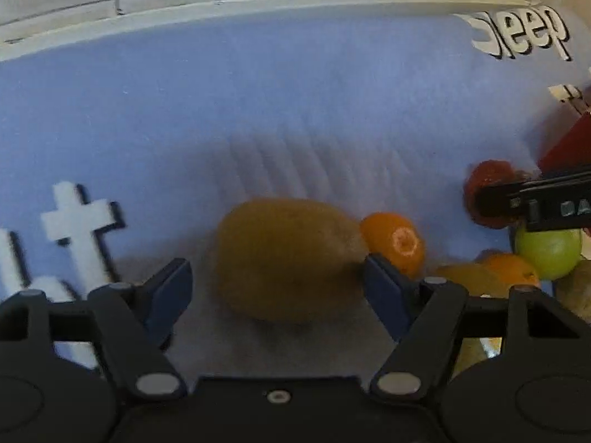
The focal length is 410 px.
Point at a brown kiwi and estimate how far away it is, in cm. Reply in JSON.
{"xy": [287, 259], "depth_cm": 14.2}
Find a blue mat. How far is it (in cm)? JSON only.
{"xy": [221, 99], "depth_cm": 23.7}
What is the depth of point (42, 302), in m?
0.083
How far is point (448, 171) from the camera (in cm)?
25.2
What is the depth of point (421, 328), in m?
0.075
